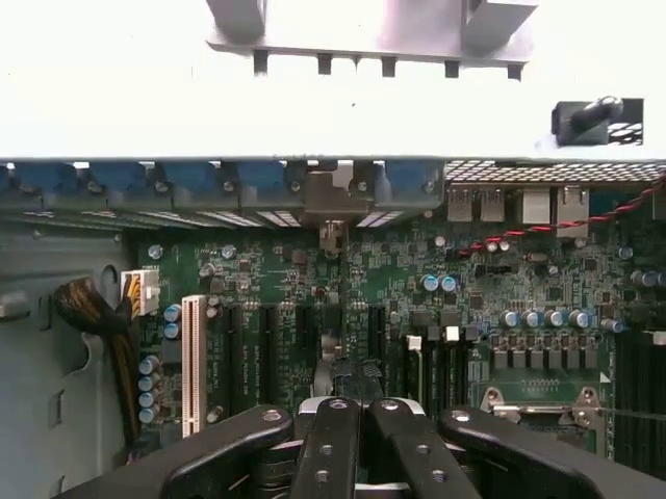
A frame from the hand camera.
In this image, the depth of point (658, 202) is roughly 0.21 metres.
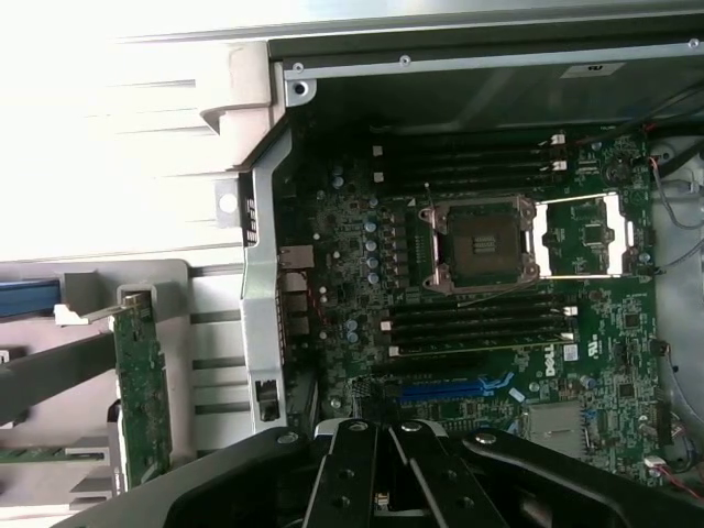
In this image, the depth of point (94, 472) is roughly 0.36 metres.
